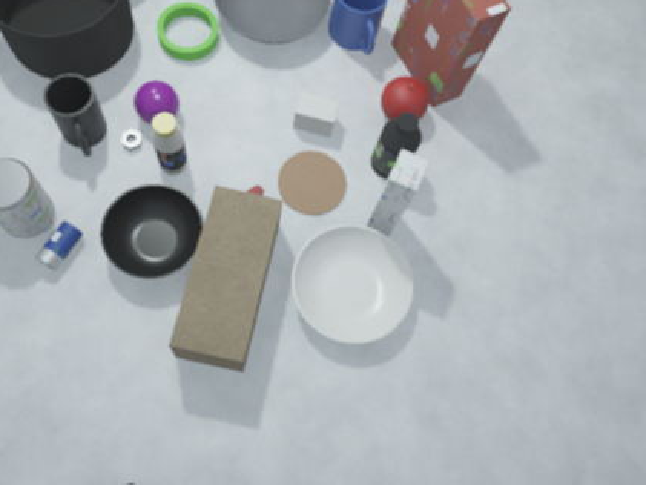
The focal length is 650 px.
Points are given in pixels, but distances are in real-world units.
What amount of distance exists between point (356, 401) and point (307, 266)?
193 mm

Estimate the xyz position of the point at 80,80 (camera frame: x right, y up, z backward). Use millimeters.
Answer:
(-336, 224, -885)

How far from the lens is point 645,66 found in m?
1.111

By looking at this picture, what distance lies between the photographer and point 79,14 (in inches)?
39.92

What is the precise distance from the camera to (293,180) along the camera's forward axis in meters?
0.963

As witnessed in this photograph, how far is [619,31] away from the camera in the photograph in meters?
1.130

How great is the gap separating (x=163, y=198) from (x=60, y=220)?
0.482 feet

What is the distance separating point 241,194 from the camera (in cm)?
85.4

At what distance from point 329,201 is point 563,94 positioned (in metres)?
0.448

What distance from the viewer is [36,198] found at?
826 mm

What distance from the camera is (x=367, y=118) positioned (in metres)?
1.016

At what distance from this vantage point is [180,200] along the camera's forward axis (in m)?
0.906

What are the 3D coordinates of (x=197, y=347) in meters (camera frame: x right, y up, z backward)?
(-0.152, -0.126, -0.784)

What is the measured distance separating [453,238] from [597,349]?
0.834 feet

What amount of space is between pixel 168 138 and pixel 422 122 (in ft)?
1.330

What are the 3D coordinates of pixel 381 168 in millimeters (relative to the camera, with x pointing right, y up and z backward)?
(86, 111, -961)

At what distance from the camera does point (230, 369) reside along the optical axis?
859mm
